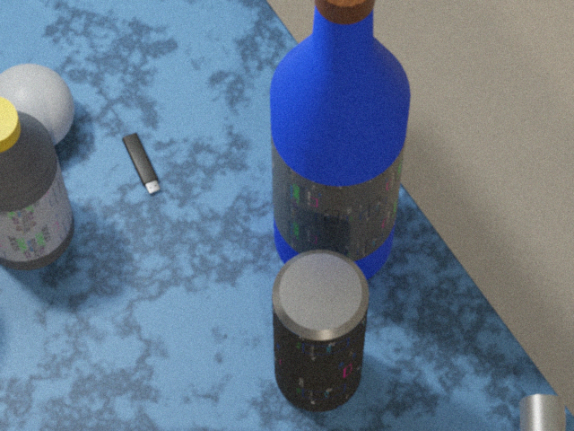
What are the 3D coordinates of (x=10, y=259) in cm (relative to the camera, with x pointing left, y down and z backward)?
(17.2, 2.7, -109.2)

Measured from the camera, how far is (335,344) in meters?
0.959

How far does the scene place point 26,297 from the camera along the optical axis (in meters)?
1.100

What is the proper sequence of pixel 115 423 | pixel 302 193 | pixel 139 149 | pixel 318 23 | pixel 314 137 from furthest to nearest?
1. pixel 139 149
2. pixel 115 423
3. pixel 302 193
4. pixel 314 137
5. pixel 318 23

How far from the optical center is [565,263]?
177.2cm

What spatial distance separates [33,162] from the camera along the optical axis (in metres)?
1.010

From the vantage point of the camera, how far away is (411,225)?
3.670 feet

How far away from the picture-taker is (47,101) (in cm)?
109.8

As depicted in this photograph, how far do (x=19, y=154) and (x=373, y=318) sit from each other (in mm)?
246

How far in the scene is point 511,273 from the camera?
176.7cm

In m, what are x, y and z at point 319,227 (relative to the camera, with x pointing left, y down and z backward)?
(-0.019, 0.007, -1.018)

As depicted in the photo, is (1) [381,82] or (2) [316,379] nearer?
(1) [381,82]

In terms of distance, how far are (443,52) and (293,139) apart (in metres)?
0.961

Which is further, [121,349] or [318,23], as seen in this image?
[121,349]

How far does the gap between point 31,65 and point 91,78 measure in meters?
0.061

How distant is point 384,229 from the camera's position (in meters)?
1.049

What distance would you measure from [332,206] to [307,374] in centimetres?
9.8

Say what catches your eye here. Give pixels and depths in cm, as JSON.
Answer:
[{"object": "bottle", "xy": [338, 138], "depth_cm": 92.3}, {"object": "ball", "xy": [39, 96], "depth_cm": 109.7}]
